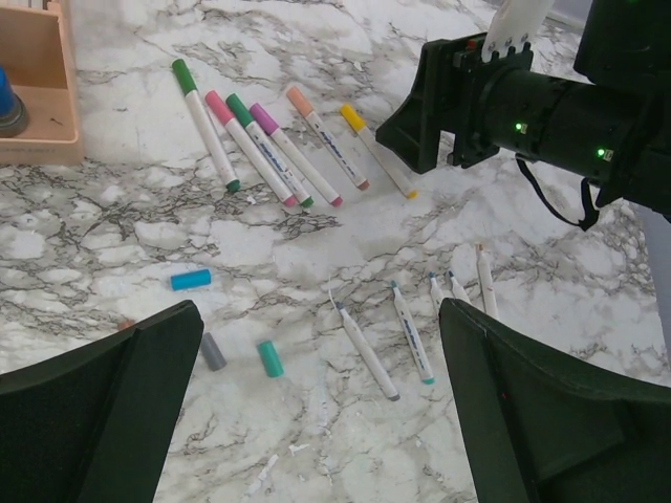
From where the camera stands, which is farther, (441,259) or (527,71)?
(441,259)

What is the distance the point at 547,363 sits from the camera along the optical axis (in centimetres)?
8.6

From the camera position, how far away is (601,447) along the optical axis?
61 millimetres

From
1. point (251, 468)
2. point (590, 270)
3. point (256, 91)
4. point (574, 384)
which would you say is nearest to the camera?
point (574, 384)

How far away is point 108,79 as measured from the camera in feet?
1.103

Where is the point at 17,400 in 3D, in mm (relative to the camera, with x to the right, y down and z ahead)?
(-51, 23, 64)

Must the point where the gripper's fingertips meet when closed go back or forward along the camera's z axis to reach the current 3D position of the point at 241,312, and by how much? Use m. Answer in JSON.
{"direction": "forward", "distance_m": 0.205}

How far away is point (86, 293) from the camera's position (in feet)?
1.001

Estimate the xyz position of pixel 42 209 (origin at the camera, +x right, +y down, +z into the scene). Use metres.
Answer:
(-0.220, -0.036, 0.301)

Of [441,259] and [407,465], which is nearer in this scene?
[407,465]

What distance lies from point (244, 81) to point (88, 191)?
0.173 m

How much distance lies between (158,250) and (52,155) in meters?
0.099

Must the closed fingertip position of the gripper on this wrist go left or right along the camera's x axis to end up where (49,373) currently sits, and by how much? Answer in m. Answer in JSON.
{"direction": "left", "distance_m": 0.050}

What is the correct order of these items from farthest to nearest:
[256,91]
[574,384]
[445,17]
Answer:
[445,17] → [256,91] → [574,384]

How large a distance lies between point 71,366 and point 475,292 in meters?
0.448

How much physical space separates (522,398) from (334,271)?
1.044 ft

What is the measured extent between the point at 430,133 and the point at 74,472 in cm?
31.1

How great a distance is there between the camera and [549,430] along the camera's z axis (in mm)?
75

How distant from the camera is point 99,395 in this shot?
0.278 ft

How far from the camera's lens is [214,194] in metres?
0.360

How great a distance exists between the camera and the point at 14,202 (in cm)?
29.4

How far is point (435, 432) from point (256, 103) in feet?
1.221

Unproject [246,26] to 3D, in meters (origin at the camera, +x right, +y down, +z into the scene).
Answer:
(-0.091, -0.226, 0.401)

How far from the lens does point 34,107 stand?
30.7 cm

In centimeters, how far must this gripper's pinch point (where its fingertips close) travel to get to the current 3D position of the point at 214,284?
22.2

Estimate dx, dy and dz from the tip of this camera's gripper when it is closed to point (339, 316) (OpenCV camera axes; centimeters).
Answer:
(0.7, 3.9, 24.6)

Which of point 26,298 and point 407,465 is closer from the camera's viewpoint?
point 26,298
